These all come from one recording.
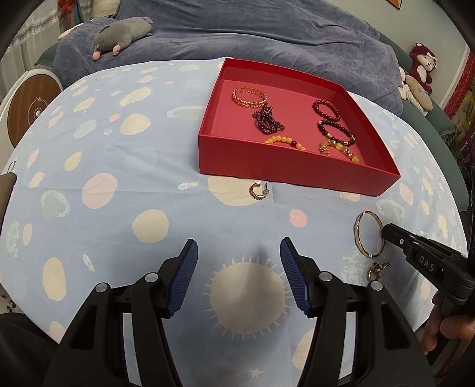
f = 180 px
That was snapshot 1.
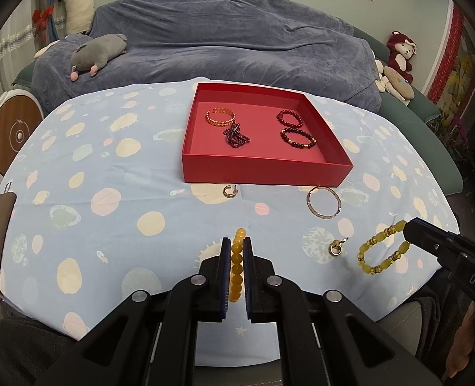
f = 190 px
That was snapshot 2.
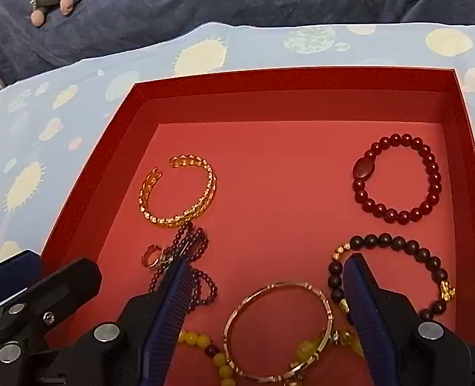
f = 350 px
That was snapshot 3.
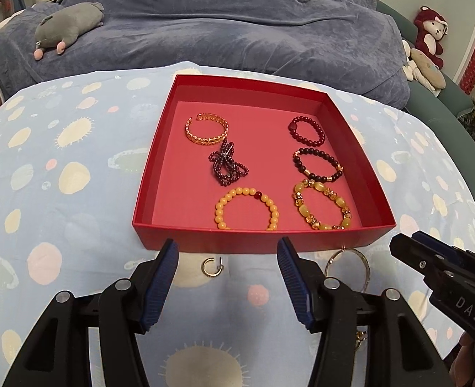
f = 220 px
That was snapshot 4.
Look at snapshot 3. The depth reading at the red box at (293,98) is 23.9 cm.
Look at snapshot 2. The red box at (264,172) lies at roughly 24.6 cm from the camera.
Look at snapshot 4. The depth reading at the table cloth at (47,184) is 19.3 cm.
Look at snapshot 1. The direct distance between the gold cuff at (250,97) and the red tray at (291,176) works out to 17.9 cm.
